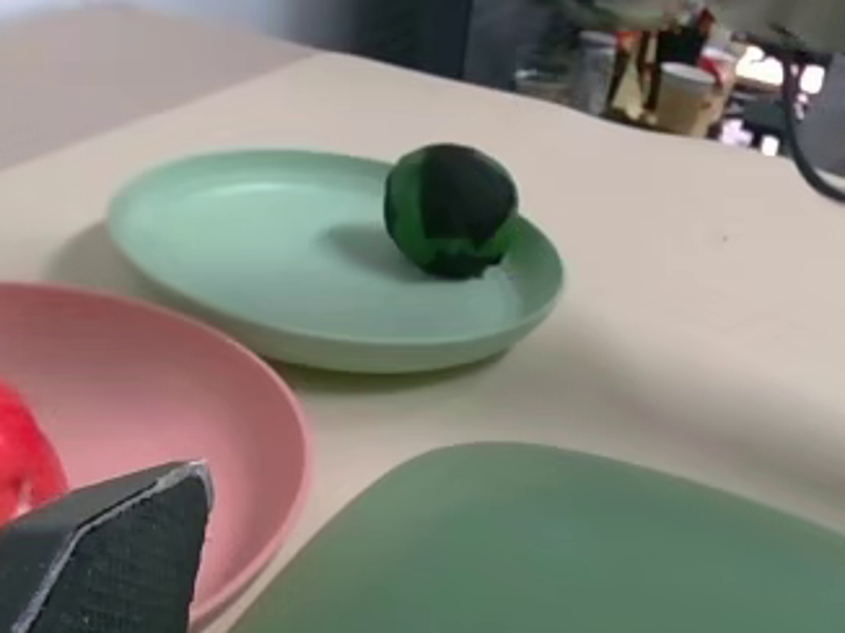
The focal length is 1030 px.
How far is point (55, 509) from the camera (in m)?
0.08
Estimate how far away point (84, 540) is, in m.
0.07
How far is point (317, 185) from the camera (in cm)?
54.0
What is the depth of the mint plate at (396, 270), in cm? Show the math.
Actual size ≈ 19.1 cm
Endpoints: (109, 233), (562, 292)
Apparent size = √((562 - 109)² + (292 - 233)²) = 457 px
Distance from the camera = focal length × actual size / apparent size = 1030 × 19.1 / 457 = 43.0 cm
